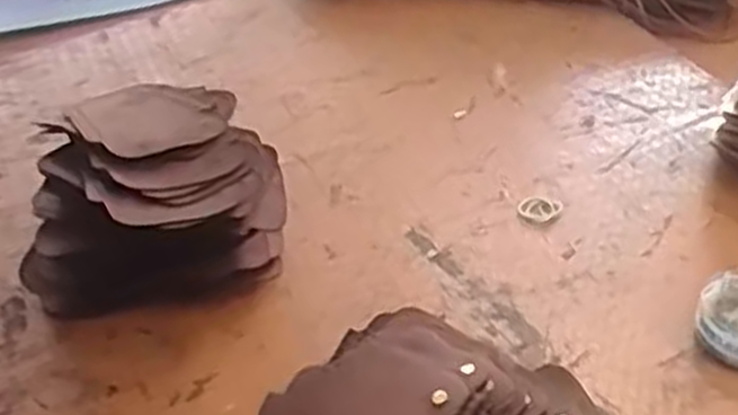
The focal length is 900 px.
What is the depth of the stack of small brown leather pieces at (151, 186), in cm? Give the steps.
Opposite edges: (32, 199), (286, 199)
Real size ≈ 17.1 cm
Size in pixels = 286 − 32 = 254 px
Distance = focal length × real size / size in pixels = 900 × 17.1 / 254 = 60.6 cm
